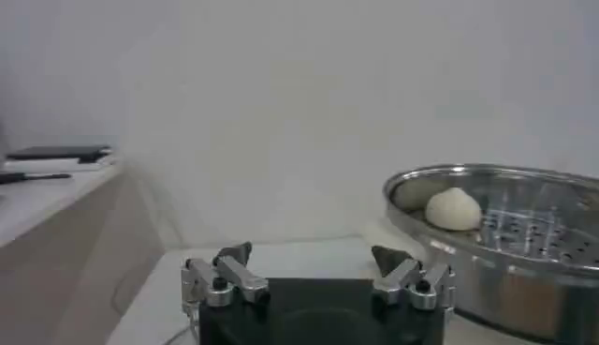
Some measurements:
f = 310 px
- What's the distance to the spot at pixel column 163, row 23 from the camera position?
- 59.1 centimeters
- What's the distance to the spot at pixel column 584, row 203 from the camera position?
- 40.1 centimeters
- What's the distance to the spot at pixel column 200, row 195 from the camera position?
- 68.5 centimeters
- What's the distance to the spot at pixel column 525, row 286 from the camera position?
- 24.1 centimeters
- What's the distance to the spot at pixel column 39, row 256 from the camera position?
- 70.7 centimeters
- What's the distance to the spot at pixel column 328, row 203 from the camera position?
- 70.4 centimeters
